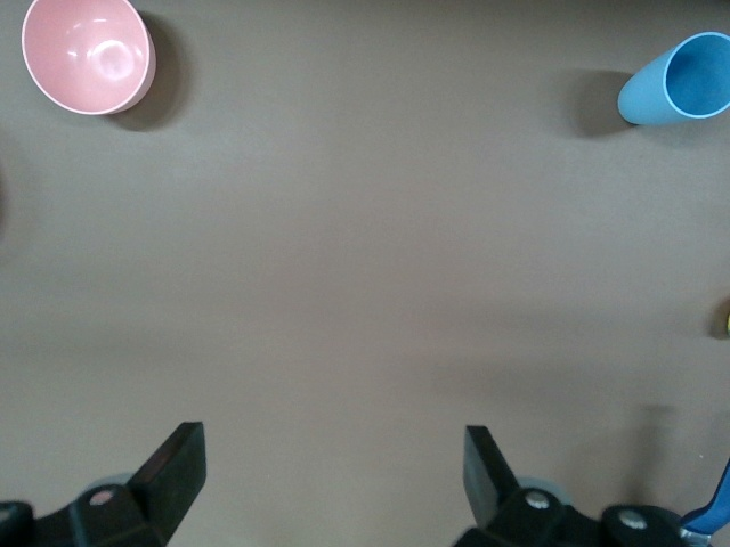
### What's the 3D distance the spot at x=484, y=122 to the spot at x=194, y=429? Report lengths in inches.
About 19.5 inches

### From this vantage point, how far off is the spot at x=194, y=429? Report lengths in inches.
About 5.5 inches

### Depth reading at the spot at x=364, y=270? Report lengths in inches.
About 22.0 inches

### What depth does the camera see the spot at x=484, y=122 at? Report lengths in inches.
About 20.9 inches

